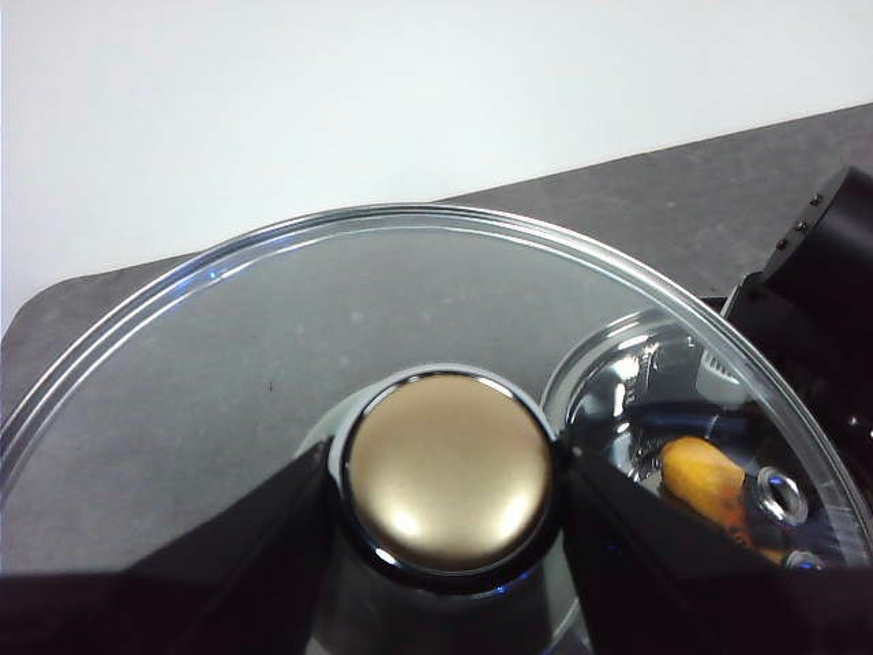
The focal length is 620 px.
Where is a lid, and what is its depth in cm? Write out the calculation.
Location: (235, 362)
Endpoints: (33, 390), (787, 387)
Size in the image = √((787 - 33)² + (390 - 387)²) = 754 px
Physical size ≈ 20.1 cm
Distance from the camera = focal length · physical size / size in the image = 620 · 20.1 / 754 = 16.5 cm
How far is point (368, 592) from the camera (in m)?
0.116
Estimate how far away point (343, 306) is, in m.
0.187
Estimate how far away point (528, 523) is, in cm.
10.1
